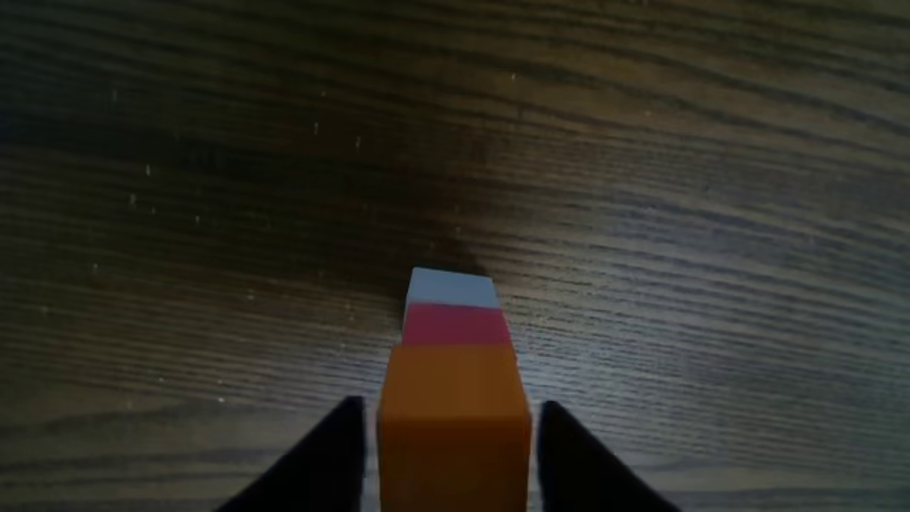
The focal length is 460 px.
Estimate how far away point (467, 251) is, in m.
0.148
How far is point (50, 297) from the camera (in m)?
0.151
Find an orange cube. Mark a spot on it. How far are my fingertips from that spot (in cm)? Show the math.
Where the fingertips would meet: pixel (446, 427), depth ≈ 9.6 cm
Orange cube: pixel (452, 421), depth ≈ 7.5 cm
Ahead = object depth - fingertip depth = 7.5 - 9.6 = -2.1 cm
Right of the fingertips ≈ 0.1 cm
Down from the fingertips ≈ -0.9 cm
Total distance = √(ahead² + right² + down²) = √((-2.1)² + 0.1² + (-0.9)²) = 2.3 cm
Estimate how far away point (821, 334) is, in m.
0.156
